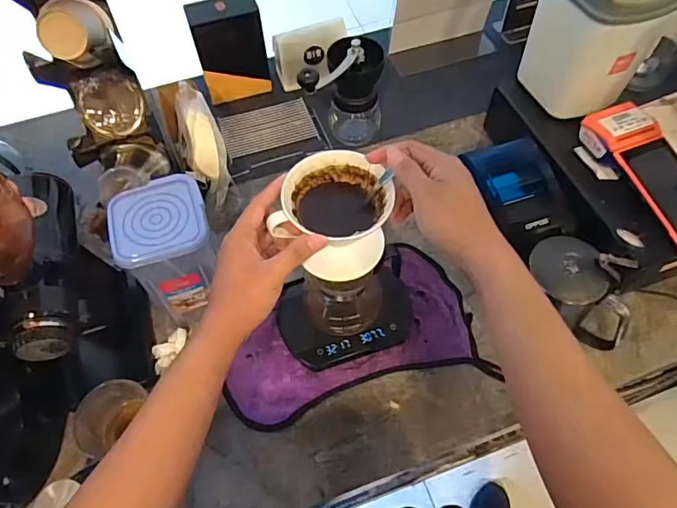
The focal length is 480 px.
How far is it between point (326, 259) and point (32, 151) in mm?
643

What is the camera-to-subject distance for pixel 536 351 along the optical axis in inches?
14.68

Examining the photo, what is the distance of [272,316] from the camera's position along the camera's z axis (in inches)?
26.13

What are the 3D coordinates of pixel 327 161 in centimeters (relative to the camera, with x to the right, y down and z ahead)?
(-1.2, -10.0, 52.3)

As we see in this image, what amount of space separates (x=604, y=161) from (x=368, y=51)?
36.8 centimetres

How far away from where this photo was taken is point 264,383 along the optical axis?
0.626 m

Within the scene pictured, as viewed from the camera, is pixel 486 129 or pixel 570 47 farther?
pixel 486 129

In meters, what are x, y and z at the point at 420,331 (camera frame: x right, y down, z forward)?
(0.111, 0.105, 0.658)

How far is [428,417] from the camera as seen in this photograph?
0.610 meters

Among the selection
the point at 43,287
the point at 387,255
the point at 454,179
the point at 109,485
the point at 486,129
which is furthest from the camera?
the point at 486,129

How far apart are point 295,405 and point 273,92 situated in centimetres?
58.9

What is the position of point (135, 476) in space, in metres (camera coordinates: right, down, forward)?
(-0.147, 0.161, 0.347)

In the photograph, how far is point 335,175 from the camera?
53.2 centimetres

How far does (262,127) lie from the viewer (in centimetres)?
81.3

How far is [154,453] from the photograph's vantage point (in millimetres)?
360

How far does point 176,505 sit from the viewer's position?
368 millimetres

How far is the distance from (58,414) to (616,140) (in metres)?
0.783

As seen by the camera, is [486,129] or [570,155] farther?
[486,129]

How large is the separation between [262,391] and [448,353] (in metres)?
0.250

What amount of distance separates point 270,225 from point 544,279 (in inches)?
13.00

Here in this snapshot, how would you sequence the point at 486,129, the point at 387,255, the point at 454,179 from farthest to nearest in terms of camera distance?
the point at 486,129 > the point at 387,255 > the point at 454,179

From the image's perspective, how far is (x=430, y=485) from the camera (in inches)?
51.89

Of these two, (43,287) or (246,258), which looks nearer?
(246,258)
